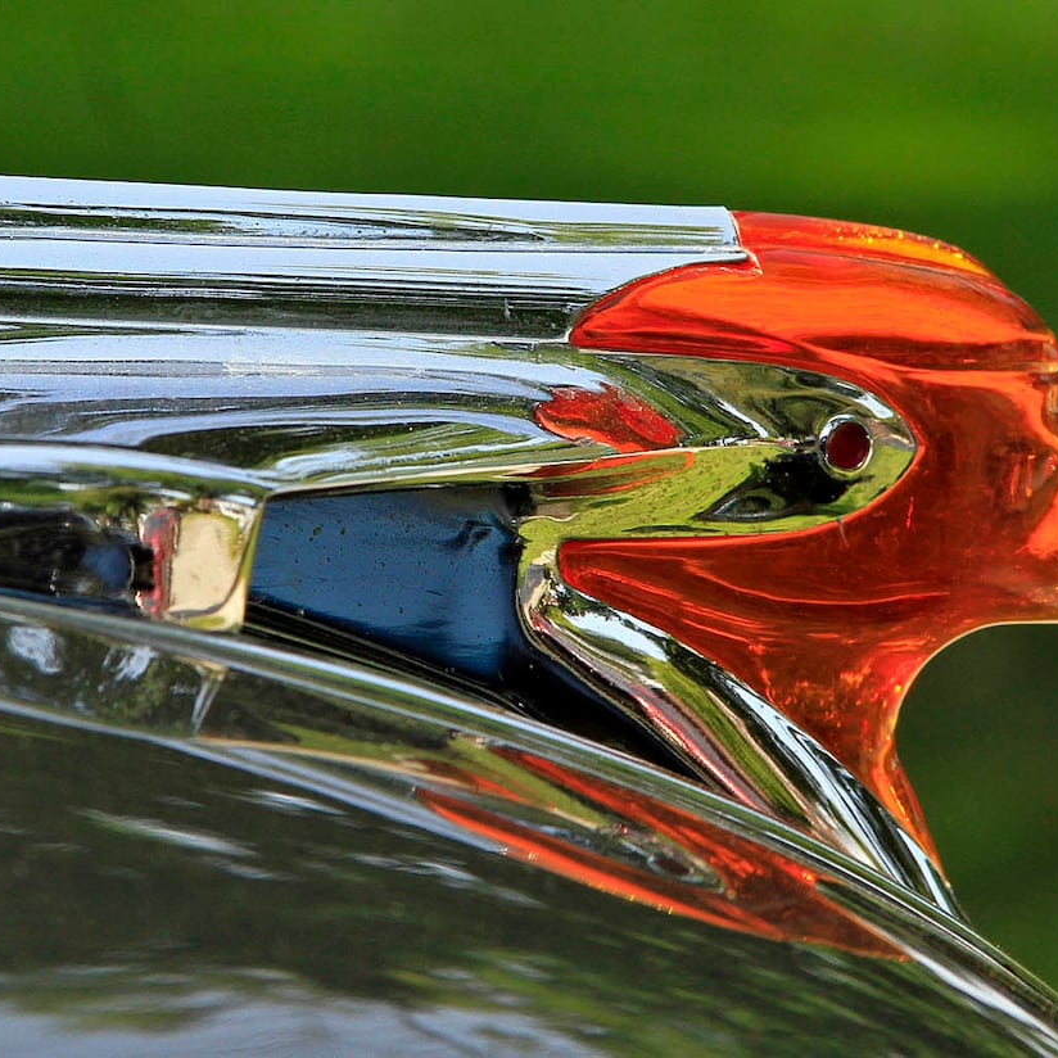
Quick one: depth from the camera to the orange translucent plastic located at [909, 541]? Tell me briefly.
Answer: Around 32.9 centimeters.
